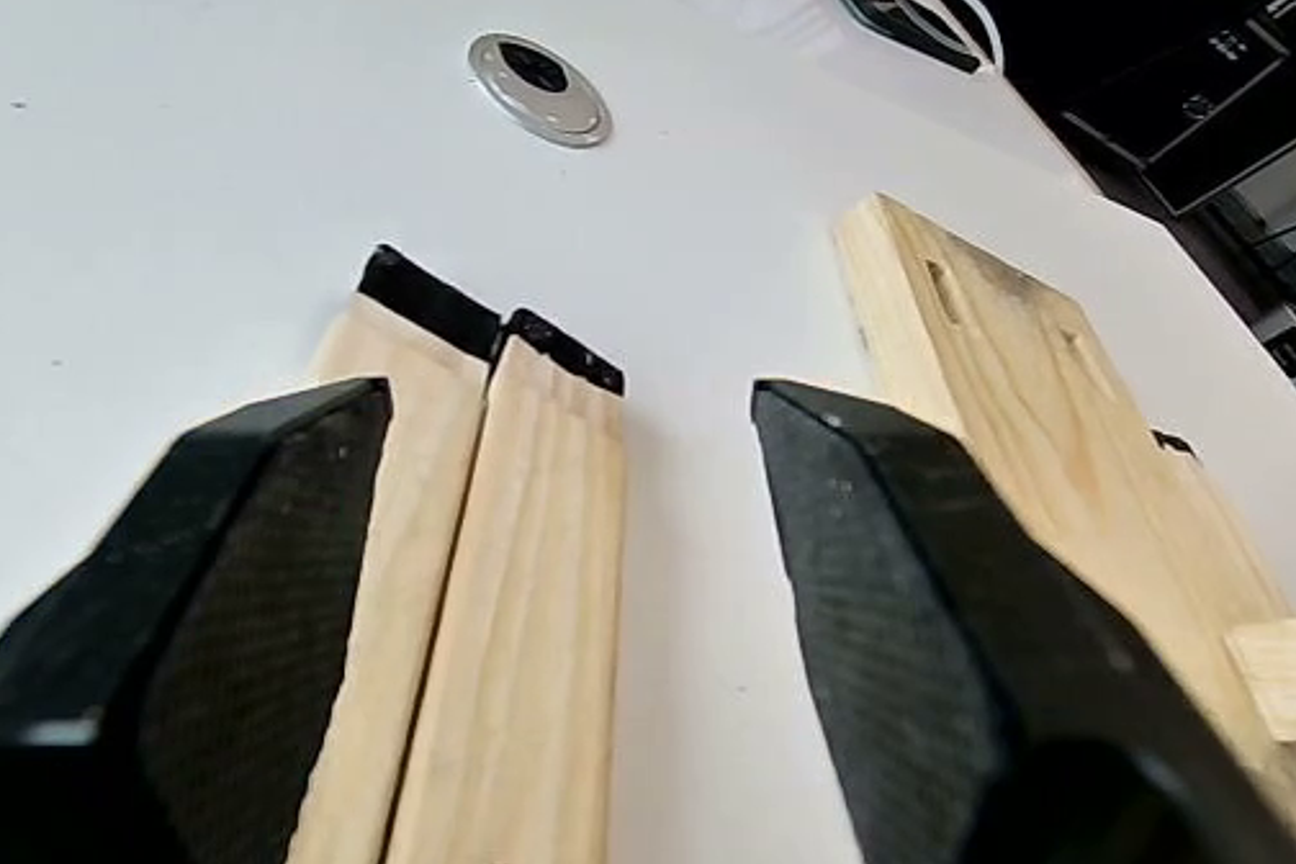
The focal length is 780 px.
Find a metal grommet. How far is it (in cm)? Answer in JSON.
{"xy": [520, 73], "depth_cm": 29.2}
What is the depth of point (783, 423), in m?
0.092
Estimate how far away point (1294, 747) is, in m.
0.237
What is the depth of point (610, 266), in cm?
25.2
